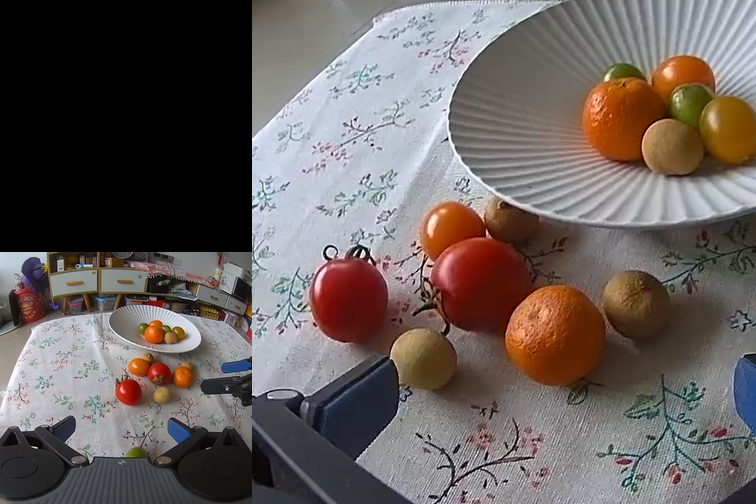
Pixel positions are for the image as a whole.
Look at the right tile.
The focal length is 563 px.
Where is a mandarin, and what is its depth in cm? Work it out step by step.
Position in the image: (556, 335)
Opposite edges: (521, 301), (592, 372)
Size in pixels = sqrt((592 - 521)**2 + (372 - 301)**2) = 100 px
Actual size ~ 3.6 cm
Depth = focal length * actual size / size in pixels = 563 * 3.6 / 100 = 20.3 cm
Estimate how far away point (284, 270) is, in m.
0.28
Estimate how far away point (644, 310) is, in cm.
20.1
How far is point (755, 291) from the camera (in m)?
0.21
